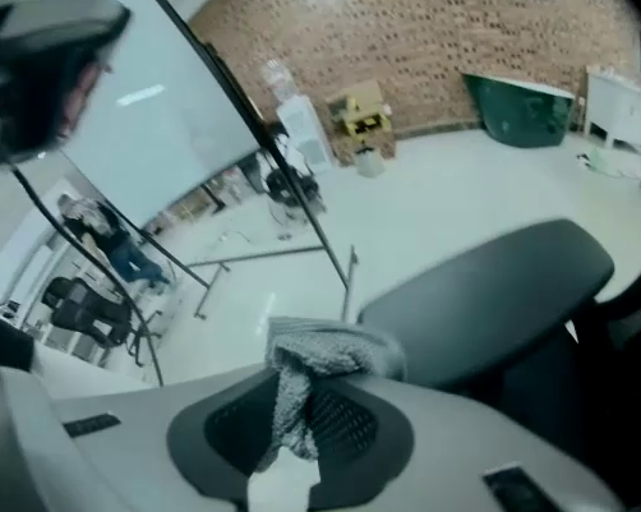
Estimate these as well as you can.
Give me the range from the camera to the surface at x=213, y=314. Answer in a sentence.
From where the picture was taken, the surface at x=213, y=314 is about 5 feet away.
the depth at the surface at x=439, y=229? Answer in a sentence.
From the lens, the surface at x=439, y=229 is about 4 feet away.
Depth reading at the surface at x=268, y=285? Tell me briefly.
The surface at x=268, y=285 is at a depth of 4 feet.
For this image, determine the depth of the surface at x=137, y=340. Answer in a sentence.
Along the camera's viewing axis, the surface at x=137, y=340 is 4 feet out.
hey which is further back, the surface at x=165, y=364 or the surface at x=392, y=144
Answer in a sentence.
Between the surface at x=165, y=364 and the surface at x=392, y=144, the greater distance from the camera belongs to the surface at x=392, y=144.
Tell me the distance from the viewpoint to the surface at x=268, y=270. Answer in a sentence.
From the lens, the surface at x=268, y=270 is about 5 feet away.
